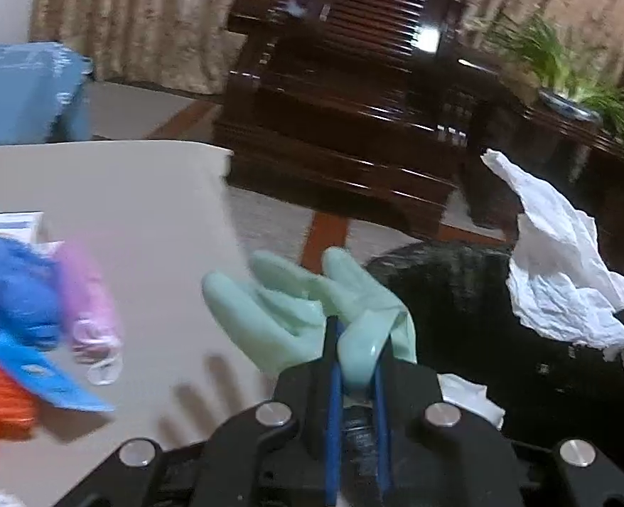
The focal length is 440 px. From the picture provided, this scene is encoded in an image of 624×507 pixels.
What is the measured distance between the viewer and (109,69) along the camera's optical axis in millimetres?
2040

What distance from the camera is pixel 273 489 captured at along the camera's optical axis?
0.224 feet

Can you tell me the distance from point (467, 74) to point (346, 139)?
412mm

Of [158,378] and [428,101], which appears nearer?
[158,378]

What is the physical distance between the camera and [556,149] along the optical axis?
1.757 metres

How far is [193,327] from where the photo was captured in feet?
1.012

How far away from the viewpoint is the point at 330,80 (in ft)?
4.835

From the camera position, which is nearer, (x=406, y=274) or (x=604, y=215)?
(x=406, y=274)

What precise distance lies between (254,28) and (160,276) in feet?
3.560

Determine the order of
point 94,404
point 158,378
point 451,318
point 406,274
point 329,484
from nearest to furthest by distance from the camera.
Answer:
point 329,484
point 94,404
point 158,378
point 406,274
point 451,318

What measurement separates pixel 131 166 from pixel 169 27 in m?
1.865

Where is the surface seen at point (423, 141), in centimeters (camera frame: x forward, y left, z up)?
(125.3, -33.3, 33.6)

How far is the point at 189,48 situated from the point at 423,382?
7.435 feet

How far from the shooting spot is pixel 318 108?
1246 millimetres

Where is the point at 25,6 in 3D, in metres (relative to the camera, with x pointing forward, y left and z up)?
(1.768, 1.657, 1.325)

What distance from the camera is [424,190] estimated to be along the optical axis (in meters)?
1.322

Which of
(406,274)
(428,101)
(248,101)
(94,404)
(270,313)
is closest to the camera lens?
(270,313)

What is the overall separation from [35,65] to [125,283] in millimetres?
667

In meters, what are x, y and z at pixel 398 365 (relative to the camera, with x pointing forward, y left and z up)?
(0.099, -0.020, -0.026)

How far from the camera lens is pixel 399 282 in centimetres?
36.7

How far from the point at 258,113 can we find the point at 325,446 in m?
1.302

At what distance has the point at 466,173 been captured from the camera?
5.866 ft

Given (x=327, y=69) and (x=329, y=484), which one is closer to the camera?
(x=329, y=484)
